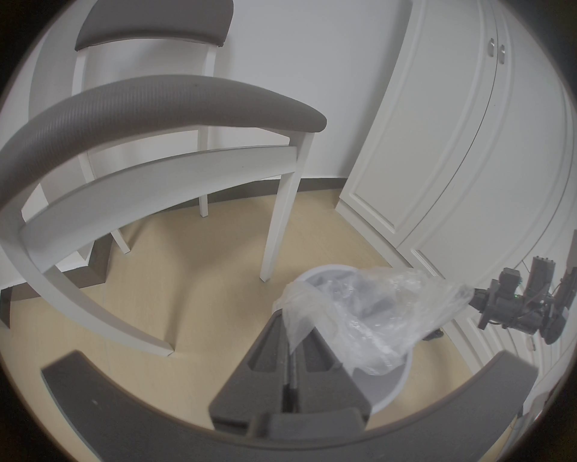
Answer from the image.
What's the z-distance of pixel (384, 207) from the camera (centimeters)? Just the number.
62.3
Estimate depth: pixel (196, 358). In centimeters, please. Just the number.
26.1
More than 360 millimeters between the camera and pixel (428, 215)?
Yes.
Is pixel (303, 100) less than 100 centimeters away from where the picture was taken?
Yes.
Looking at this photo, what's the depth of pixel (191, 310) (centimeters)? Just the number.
33.8
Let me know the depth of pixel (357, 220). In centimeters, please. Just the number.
77.3
